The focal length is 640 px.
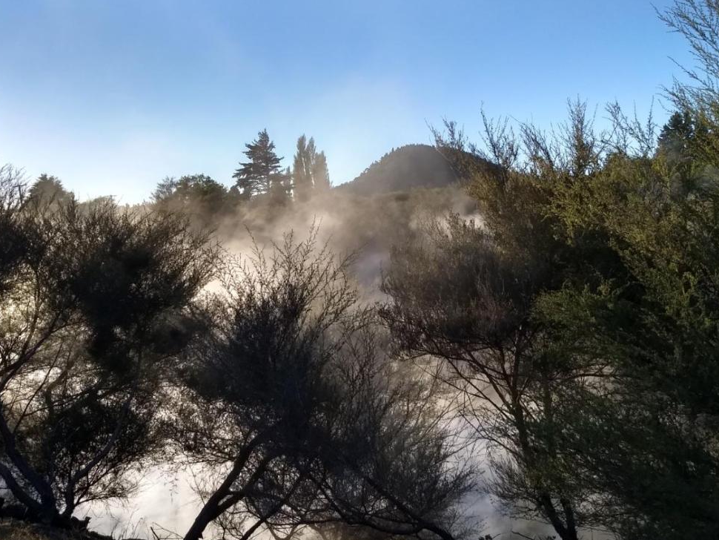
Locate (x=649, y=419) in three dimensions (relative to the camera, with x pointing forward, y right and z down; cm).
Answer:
(481, 219, 113)

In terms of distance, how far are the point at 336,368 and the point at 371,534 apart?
2471 mm

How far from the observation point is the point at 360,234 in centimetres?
2314

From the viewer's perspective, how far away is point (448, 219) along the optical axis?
976 cm

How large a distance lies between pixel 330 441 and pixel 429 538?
391 centimetres

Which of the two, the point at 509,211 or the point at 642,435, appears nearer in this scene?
the point at 642,435

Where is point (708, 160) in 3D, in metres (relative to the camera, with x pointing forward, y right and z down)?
(5.39, 3.00, -0.94)

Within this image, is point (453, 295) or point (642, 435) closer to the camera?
point (642, 435)

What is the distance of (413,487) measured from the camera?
691 centimetres

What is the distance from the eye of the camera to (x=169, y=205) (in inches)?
504

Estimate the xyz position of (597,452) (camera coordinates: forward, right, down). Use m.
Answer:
(4.81, 1.79, 1.37)

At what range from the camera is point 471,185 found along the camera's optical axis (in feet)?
30.6

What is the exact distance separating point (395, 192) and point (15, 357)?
29.2 m

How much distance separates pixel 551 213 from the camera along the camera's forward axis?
7517mm

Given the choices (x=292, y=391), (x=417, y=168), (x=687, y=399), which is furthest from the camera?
(x=417, y=168)

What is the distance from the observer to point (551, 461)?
5.29 metres

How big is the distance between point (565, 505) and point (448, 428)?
294 cm

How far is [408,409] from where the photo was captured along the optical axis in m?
7.75

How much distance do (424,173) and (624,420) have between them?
158 feet

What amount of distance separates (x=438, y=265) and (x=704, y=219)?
396cm

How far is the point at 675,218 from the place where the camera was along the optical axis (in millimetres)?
5267

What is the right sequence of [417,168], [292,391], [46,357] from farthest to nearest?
[417,168] → [46,357] → [292,391]

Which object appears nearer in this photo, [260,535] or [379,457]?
[379,457]
